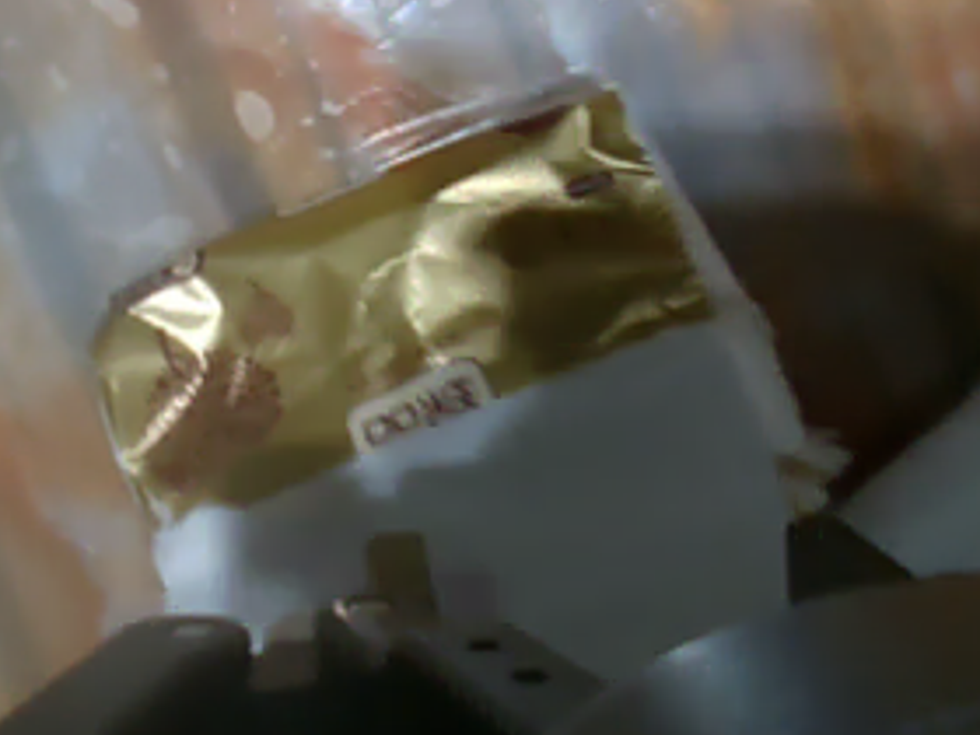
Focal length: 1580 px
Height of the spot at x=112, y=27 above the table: 0.000 meters
